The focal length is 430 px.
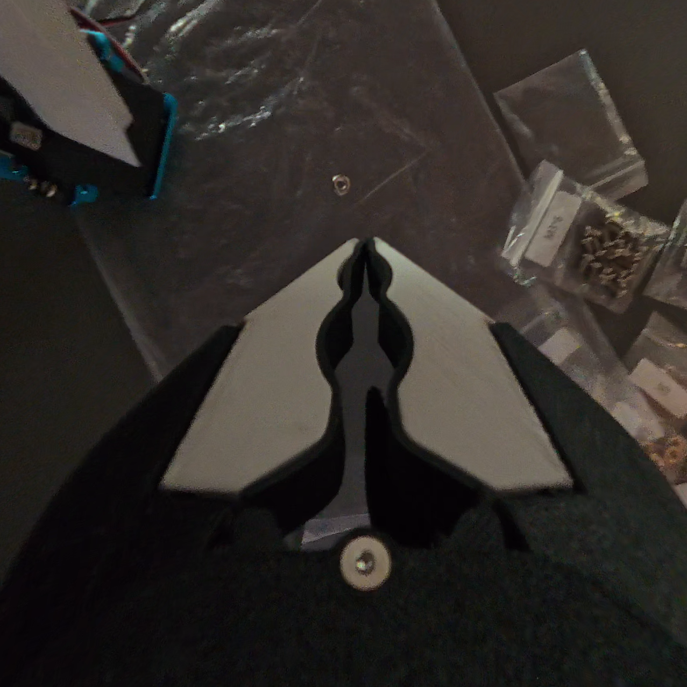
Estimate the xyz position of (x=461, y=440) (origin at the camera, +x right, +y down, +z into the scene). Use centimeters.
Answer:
(2.0, 1.5, 7.2)

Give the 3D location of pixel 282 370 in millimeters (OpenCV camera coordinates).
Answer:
(-11, 4, 86)

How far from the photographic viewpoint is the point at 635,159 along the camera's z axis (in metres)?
0.16

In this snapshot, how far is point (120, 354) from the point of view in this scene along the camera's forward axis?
0.20 metres

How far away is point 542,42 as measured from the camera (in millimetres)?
154

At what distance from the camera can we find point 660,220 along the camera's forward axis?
0.16m

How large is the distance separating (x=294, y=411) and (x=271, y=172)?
5.11 inches

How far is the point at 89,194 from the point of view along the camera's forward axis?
0.519 ft

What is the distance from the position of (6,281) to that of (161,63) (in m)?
0.12

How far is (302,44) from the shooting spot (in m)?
0.17

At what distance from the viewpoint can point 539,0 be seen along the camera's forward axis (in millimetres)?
152

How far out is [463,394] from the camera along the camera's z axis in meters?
0.08

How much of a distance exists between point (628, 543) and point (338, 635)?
1.54 inches

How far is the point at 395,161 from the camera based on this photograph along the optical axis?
0.17 meters

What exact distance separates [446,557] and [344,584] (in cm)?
1.3

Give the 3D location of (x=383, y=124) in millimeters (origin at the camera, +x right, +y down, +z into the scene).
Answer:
(17, -91, 167)
